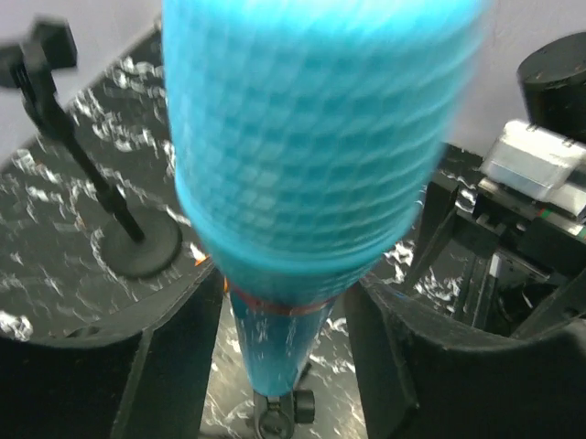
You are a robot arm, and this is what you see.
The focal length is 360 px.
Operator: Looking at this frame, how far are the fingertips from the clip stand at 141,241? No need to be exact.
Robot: The fingertips are 394 mm from the clip stand at 141,241.
